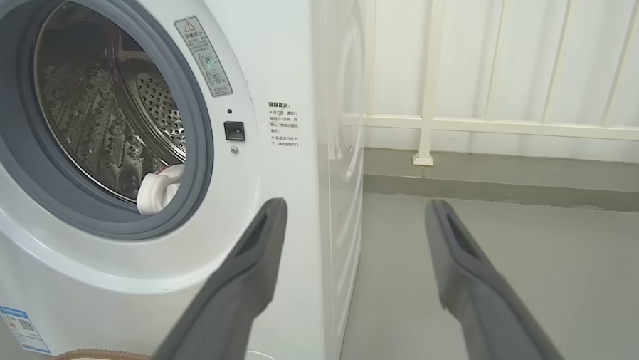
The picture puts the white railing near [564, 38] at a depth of 103.2 cm.
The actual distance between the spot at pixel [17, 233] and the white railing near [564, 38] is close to 141.9 cm.
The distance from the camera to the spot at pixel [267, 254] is 8.4 cm.
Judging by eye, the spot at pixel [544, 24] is 111.2 cm from the camera.
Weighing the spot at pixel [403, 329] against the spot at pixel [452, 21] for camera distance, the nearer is the spot at pixel [403, 329].
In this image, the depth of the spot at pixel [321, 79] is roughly 35.3 cm.
